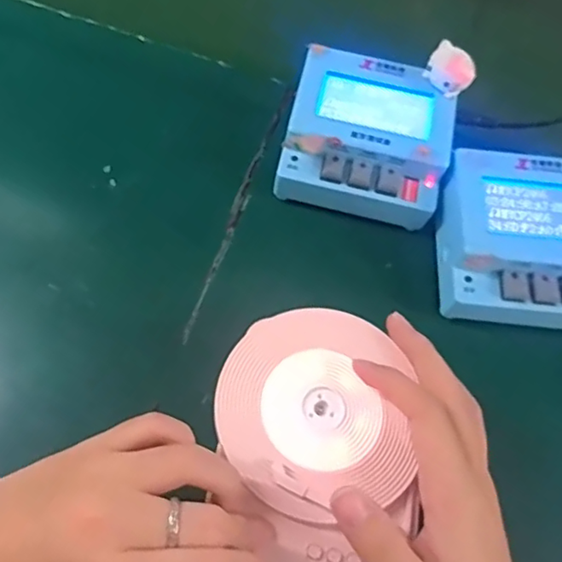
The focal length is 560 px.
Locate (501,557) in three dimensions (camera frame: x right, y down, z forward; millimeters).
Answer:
(94, 118, 249)

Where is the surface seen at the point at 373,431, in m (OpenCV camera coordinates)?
(0.044, 0.072, 0.274)

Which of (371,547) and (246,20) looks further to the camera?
(246,20)

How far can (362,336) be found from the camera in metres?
0.29

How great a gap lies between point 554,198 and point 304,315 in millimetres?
177

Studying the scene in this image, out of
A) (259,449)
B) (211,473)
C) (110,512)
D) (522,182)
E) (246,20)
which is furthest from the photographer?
(246,20)

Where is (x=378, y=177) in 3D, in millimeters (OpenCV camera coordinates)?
(60, -64, 358)

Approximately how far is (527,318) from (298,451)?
169 millimetres

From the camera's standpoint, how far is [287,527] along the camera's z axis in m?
0.26

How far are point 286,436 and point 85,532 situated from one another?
10.1 centimetres

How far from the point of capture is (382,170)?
1.182 ft

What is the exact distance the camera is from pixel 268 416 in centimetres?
27.3

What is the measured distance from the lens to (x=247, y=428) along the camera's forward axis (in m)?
0.27

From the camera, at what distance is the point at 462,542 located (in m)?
0.24

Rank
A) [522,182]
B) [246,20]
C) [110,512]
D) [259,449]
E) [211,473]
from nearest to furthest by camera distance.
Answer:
[110,512] → [211,473] → [259,449] → [522,182] → [246,20]

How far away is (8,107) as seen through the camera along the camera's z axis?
0.40 meters

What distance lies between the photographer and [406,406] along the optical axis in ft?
0.85

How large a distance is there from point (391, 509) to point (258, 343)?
100mm

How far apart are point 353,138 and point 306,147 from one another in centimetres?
3.1

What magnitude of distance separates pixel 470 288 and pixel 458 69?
5.32 inches

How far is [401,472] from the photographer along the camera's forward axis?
0.874 ft

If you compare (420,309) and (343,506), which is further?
(420,309)

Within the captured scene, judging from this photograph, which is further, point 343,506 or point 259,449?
point 259,449
